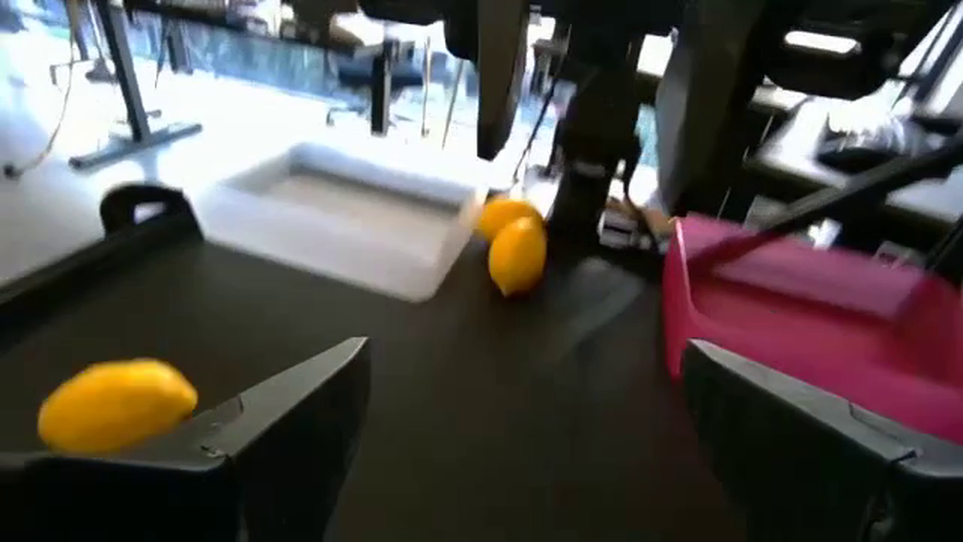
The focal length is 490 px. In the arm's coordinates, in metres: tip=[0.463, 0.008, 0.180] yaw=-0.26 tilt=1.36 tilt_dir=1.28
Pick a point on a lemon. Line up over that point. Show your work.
Lemon: pixel (125, 399)
Going straight down, the gripper lands: below the picture
Offset right in the picture ≈ -0.184 m
Offset up in the picture ≈ 0.099 m
Picture right, in the arm's axes = (cos(yaw), sin(yaw)) = (cos(-0.26), sin(-0.26)) = (0.966, -0.257)
Picture up, in the arm's axes = (-sin(yaw), cos(yaw)) = (0.257, 0.966)
Move = offset right × picture right + offset up × picture up = -0.184 × (0.966, -0.257) + 0.099 × (0.257, 0.966) = (-0.152, 0.143) m
New position = tip + move = (0.463, 0.008) + (-0.152, 0.143) = (0.311, 0.151) m
Length of the move = √((-0.152)² + 0.143²) = 0.209 m
Lined up already (within 0.02 m)? 0.209 ≥ 0.02, so no
